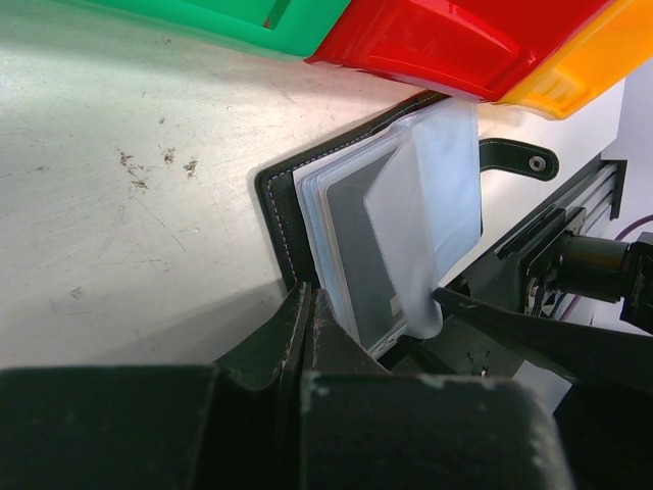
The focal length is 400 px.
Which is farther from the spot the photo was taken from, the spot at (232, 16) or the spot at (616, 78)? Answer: the spot at (616, 78)
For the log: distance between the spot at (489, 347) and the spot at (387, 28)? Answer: around 29.3 centimetres
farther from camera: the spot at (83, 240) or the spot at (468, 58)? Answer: the spot at (468, 58)
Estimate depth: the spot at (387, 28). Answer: around 10.9 centimetres
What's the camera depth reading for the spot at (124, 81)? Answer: around 10.2 centimetres
